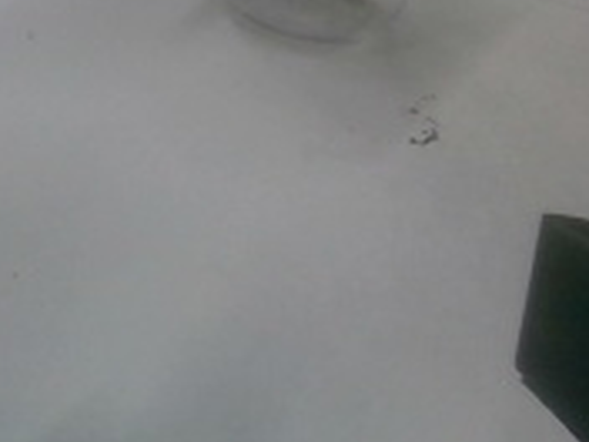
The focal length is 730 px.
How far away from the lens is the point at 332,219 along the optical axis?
20.3 centimetres

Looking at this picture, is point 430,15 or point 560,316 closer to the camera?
point 560,316

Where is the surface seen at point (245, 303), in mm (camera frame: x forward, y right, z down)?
(175, -12, 19)

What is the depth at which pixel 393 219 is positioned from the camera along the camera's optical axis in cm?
21.0

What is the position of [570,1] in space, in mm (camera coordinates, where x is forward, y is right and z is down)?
(338, 114, -94)

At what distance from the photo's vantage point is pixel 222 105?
226 mm

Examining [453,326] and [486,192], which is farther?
[486,192]

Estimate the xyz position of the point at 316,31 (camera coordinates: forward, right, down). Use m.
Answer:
(0.262, 0.007, -0.067)

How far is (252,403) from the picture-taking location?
15.7 cm

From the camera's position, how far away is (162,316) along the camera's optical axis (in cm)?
16.5

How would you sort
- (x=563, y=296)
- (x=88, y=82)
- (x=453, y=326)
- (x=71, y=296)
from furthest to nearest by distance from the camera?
1. (x=88, y=82)
2. (x=453, y=326)
3. (x=71, y=296)
4. (x=563, y=296)

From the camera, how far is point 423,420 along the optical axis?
16.6 centimetres

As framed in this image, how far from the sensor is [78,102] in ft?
0.690

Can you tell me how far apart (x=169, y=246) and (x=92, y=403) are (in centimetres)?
4.8

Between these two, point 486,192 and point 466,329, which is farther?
point 486,192

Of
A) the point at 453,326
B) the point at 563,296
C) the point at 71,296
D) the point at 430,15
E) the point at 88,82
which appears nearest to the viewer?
the point at 563,296

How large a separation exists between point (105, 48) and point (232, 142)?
0.190 ft

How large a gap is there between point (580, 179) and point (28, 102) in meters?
0.169

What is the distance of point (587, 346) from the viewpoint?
0.092 meters

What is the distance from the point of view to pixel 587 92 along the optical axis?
285 millimetres

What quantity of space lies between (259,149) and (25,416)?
107 millimetres

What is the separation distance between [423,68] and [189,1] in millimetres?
87

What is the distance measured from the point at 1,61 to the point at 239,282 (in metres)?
0.107
